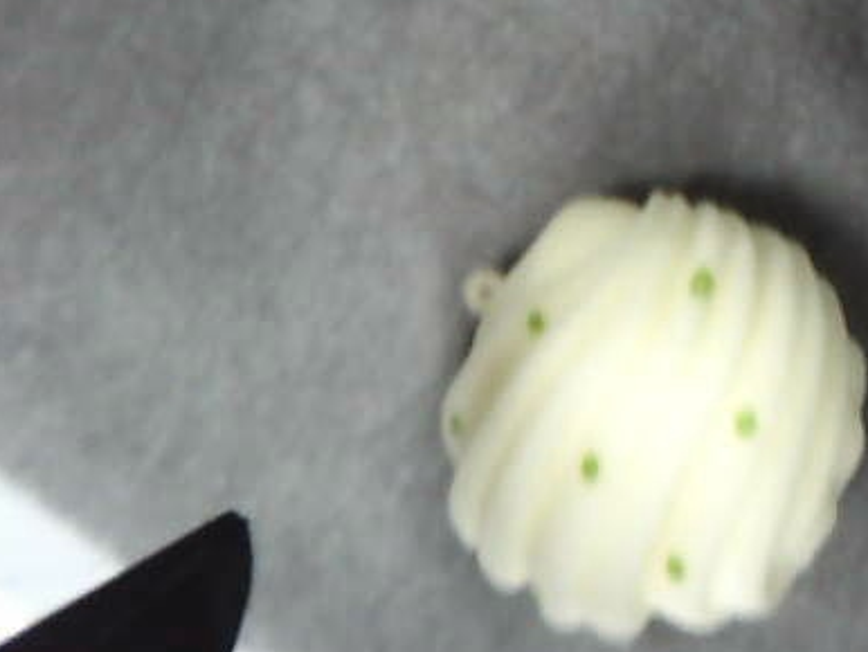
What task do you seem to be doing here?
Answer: I seem to be approaching a pale, ridged, bun-like object, perhaps to pick it up.
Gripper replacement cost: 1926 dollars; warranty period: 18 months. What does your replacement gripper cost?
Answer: 1926 dollars
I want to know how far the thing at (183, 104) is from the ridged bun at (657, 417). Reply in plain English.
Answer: It's about 8.6 cm.
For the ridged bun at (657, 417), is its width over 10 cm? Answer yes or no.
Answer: no
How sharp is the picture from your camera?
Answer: The image is rather soft and blurry, with little fine detail.
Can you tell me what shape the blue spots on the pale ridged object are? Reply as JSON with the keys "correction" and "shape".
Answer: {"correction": "the spots are green, not blue", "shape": "small and roundish"}
